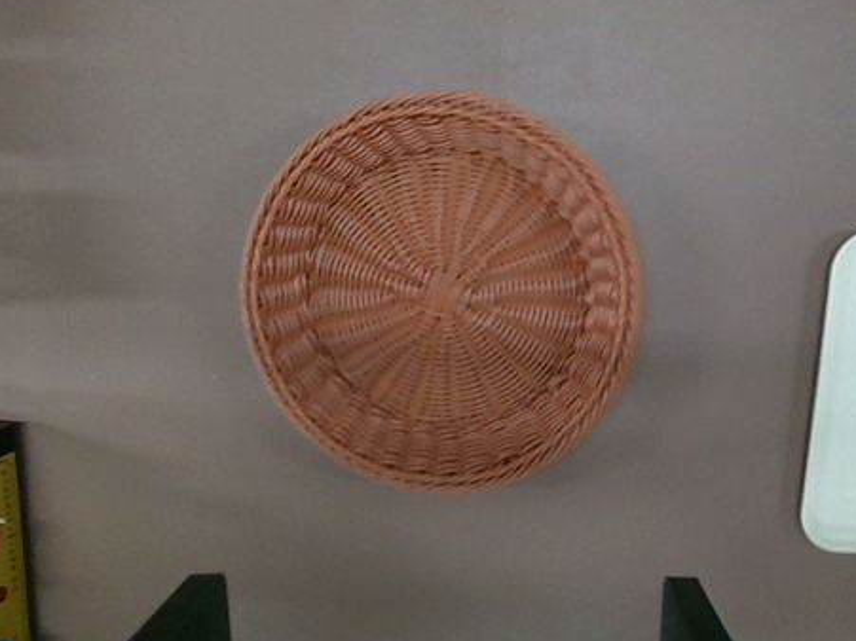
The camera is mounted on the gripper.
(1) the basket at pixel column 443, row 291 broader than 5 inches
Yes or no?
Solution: yes
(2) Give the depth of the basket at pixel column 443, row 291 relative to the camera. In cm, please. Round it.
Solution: 57 centimeters
